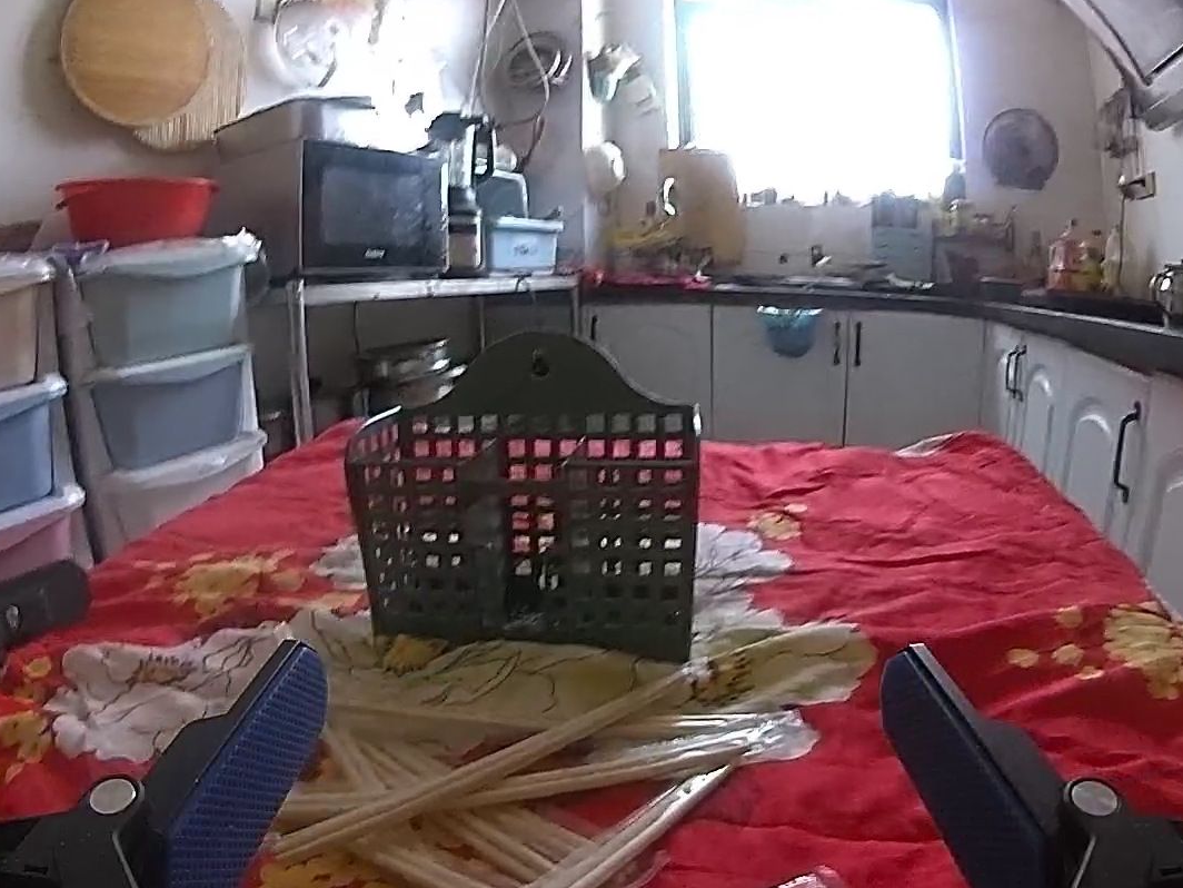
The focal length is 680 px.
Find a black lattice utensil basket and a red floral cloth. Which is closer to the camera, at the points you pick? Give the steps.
Black lattice utensil basket: pixel (534, 501), depth ≈ 32.4 cm
Red floral cloth: pixel (954, 552), depth ≈ 41.2 cm
Depths: 32.4 < 41.2
Closer to the camera: black lattice utensil basket
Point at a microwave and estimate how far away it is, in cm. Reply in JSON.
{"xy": [330, 210], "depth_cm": 113.7}
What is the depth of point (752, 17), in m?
2.29
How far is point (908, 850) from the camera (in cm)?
19.5
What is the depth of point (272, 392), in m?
1.32
